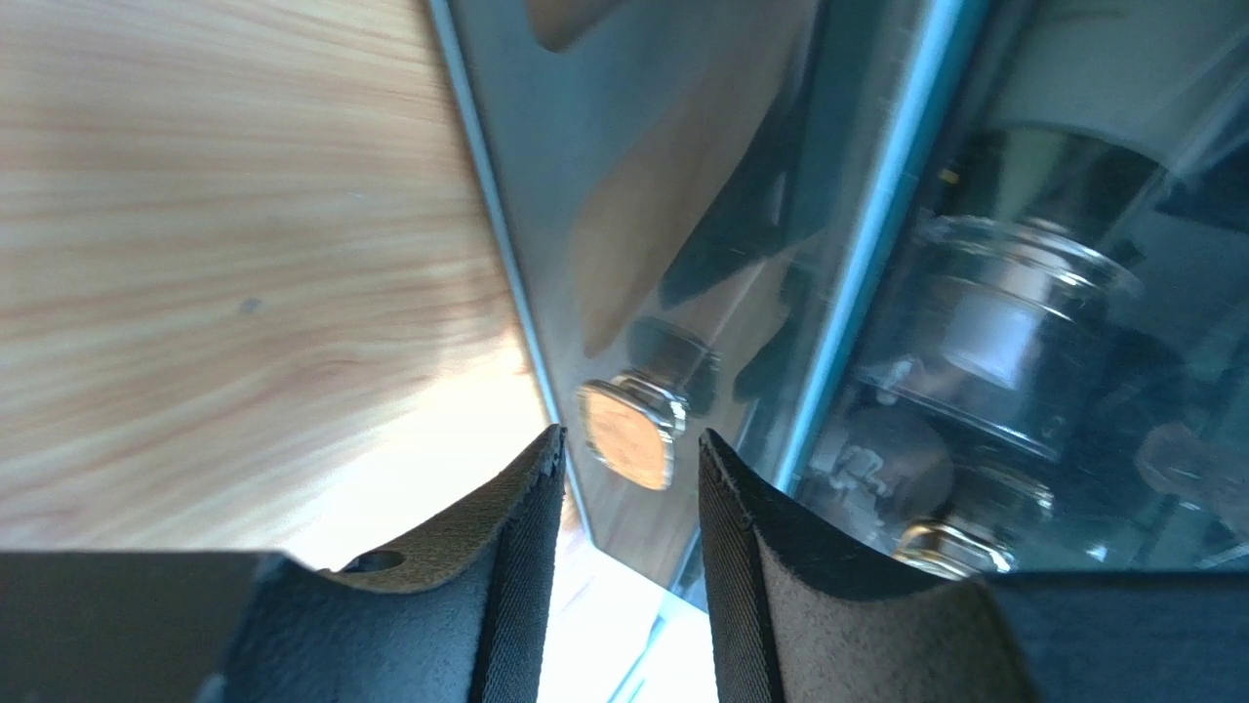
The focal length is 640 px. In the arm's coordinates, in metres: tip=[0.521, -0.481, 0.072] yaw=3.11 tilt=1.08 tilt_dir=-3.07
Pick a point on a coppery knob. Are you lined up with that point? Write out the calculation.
Coppery knob: at (628, 429)
Where the gripper would land, going straight down: (630, 438)
Gap right in the image ≈ 0.000 m
Gap up in the image ≈ 0.004 m
Image right, in the arm's axes = (cos(yaw), sin(yaw)) = (cos(3.11), sin(3.11)) = (-1.000, 0.032)
Image up, in the arm's axes = (-sin(yaw), cos(yaw)) = (-0.032, -1.000)
Move = gap right × image right + gap up × image up = 0.000 × (-1.000, 0.032) + 0.004 × (-0.032, -1.000) = (0.000, -0.004) m
Goal = tip + move = (0.521, -0.481) + (0.000, -0.004) = (0.521, -0.485) m
Distance to move = √(0.000² + (-0.004)²) = 0.004 m
Lined up (within 0.02 m)? 0.004 < 0.02, so yes
